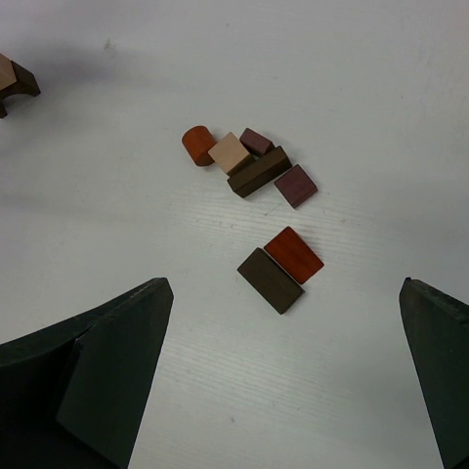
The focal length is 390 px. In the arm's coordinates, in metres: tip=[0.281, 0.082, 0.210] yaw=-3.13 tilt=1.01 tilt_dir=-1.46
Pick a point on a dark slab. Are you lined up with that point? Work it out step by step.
Dark slab: pixel (265, 276)
Where the gripper would land, going straight down: (325, 289)
Offset right in the image: about -0.053 m
Offset up in the image: about 0.012 m
Image right, in the arm's axes = (cos(yaw), sin(yaw)) = (cos(-3.13), sin(-3.13)) = (-1.000, -0.012)
Image up, in the arm's axes = (-sin(yaw), cos(yaw)) = (0.012, -1.000)
Move = offset right * image right + offset up * image up = -0.053 * (-1.000, -0.012) + 0.012 * (0.012, -1.000) = (0.053, -0.011) m
Target = tip + move = (0.281, 0.082) + (0.053, -0.011) = (0.334, 0.071) m
Distance to move = sqrt(0.053^2 + (-0.011)^2) = 0.054 m
Lined up (within 0.02 m)? 0.054 >= 0.02, so no
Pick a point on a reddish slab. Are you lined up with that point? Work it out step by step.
Reddish slab: pixel (296, 185)
Where the gripper would land, going straight down: (325, 289)
Offset right in the image: about -0.023 m
Offset up in the image: about 0.094 m
Image right, in the arm's axes = (cos(yaw), sin(yaw)) = (cos(-3.13), sin(-3.13)) = (-1.000, -0.012)
Image up, in the arm's axes = (-sin(yaw), cos(yaw)) = (0.012, -1.000)
Move = offset right * image right + offset up * image up = -0.023 * (-1.000, -0.012) + 0.094 * (0.012, -1.000) = (0.024, -0.094) m
Target = tip + move = (0.281, 0.082) + (0.024, -0.094) = (0.305, -0.012) m
Distance to move = sqrt(0.024^2 + (-0.094)^2) = 0.097 m
Lined up (within 0.02 m)? 0.097 >= 0.02, so no
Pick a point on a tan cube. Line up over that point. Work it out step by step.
Tan cube: pixel (229, 153)
Where the gripper would land, going straight down: (325, 289)
Offset right in the image: about -0.084 m
Offset up in the image: about 0.124 m
Image right, in the arm's axes = (cos(yaw), sin(yaw)) = (cos(-3.13), sin(-3.13)) = (-1.000, -0.012)
Image up, in the arm's axes = (-sin(yaw), cos(yaw)) = (0.012, -1.000)
Move = offset right * image right + offset up * image up = -0.084 * (-1.000, -0.012) + 0.124 * (0.012, -1.000) = (0.085, -0.123) m
Target = tip + move = (0.281, 0.082) + (0.085, -0.123) = (0.366, -0.041) m
Distance to move = sqrt(0.085^2 + (-0.123)^2) = 0.150 m
Lined up before the move (within 0.02 m)? 0.150 >= 0.02, so no
